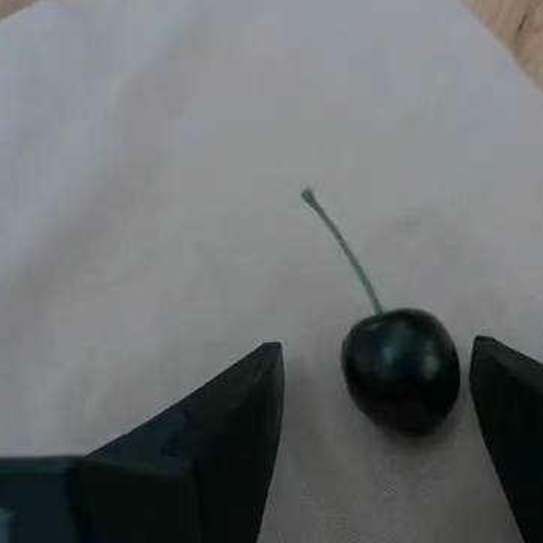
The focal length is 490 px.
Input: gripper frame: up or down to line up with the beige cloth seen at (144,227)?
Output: up
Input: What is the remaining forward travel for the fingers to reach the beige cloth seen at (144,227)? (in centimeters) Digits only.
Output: 4
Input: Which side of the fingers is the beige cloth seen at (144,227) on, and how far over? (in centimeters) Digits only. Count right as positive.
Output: -6
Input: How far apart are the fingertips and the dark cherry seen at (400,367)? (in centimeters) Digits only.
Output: 1
